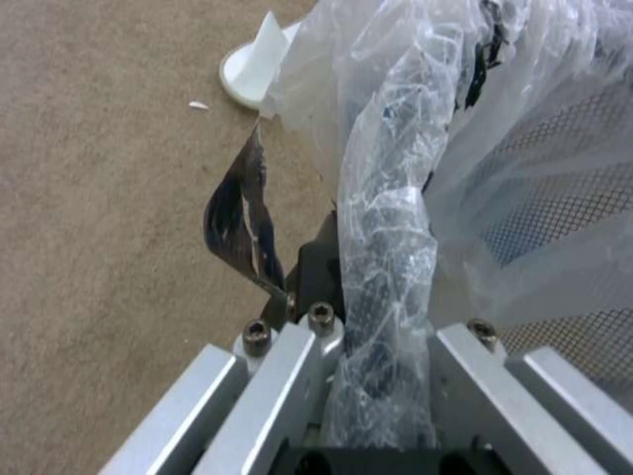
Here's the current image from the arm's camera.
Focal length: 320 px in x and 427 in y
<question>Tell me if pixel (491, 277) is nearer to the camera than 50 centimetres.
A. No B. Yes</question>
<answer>B. Yes</answer>
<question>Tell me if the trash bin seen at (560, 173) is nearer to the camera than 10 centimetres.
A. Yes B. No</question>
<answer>B. No</answer>
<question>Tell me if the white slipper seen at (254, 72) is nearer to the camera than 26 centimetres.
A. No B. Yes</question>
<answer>A. No</answer>
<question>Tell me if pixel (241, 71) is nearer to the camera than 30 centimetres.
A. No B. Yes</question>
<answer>A. No</answer>
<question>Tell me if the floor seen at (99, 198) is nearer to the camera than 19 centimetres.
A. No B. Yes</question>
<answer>A. No</answer>
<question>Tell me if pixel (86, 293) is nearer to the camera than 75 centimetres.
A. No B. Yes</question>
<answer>B. Yes</answer>
